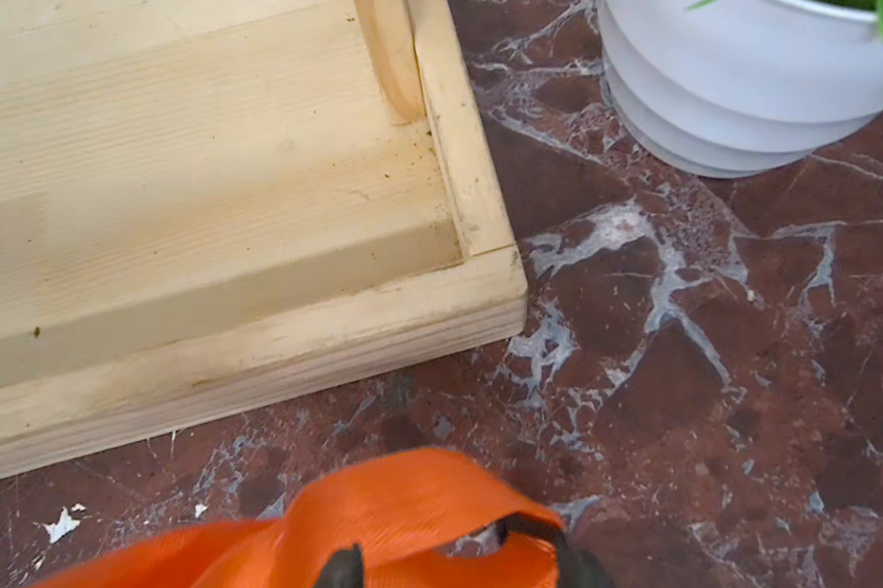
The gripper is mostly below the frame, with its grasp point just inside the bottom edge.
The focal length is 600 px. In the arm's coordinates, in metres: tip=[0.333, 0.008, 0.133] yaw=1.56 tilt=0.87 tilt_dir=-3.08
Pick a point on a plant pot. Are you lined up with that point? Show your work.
Plant pot: pixel (729, 67)
Spot straight below the gripper: (486, 540)
Offset right in the picture ~ 0.073 m
Offset up in the picture ~ 0.117 m
Picture right, in the arm's axes = (cos(yaw), sin(yaw)) = (cos(1.56), sin(1.56)) = (0.011, 1.000)
Picture up, in the arm's axes = (-sin(yaw), cos(yaw)) = (-1.000, 0.011)
Move = offset right * picture right + offset up * picture up = 0.073 * (0.011, 1.000) + 0.117 * (-1.000, 0.011) = (-0.116, 0.074) m
Goal = tip + move = (0.333, 0.008) + (-0.116, 0.074) = (0.217, 0.082) m
Length of the move = sqrt((-0.116)**2 + 0.074**2) = 0.138 m
Lined up (within 0.02 m)? 0.138 >= 0.02, so no
